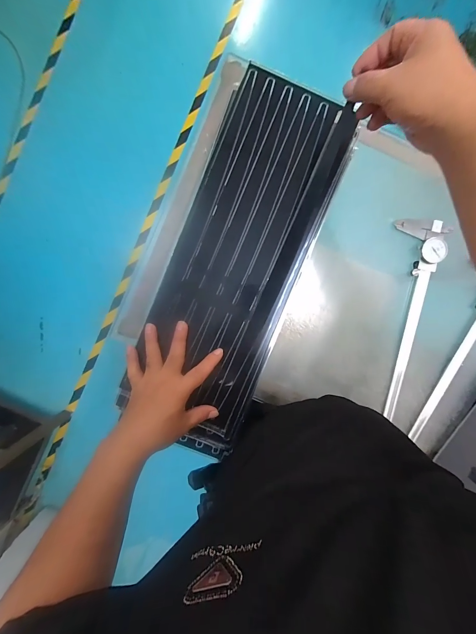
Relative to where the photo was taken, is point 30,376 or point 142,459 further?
point 30,376

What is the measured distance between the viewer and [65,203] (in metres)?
1.59

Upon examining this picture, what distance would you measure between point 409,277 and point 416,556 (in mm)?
420

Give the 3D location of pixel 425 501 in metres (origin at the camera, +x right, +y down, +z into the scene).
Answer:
(0.138, 0.135, 0.196)

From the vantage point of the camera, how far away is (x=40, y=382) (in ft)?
4.16

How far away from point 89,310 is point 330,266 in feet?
5.22

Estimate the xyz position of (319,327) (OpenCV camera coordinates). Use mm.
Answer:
(148, 19, 482)

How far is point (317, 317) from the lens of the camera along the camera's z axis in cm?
48.0

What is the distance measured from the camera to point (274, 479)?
26.9cm

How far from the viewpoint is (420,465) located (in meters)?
0.24

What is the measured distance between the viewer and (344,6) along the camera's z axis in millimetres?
1353

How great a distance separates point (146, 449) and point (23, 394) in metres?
1.23

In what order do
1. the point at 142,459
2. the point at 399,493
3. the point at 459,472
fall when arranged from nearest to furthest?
the point at 399,493
the point at 142,459
the point at 459,472

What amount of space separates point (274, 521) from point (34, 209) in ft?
5.81

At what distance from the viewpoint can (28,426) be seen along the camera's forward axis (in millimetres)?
1095

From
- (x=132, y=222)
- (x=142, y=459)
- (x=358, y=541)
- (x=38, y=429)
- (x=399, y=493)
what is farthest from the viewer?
(x=132, y=222)

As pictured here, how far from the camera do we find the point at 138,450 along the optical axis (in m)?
0.30

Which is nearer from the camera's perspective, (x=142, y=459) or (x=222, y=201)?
(x=142, y=459)

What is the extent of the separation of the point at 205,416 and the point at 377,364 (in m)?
0.33

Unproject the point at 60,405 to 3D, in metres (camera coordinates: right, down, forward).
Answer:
(-0.928, 0.461, 1.394)

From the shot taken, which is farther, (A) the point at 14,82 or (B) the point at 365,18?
(A) the point at 14,82

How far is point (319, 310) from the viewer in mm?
480
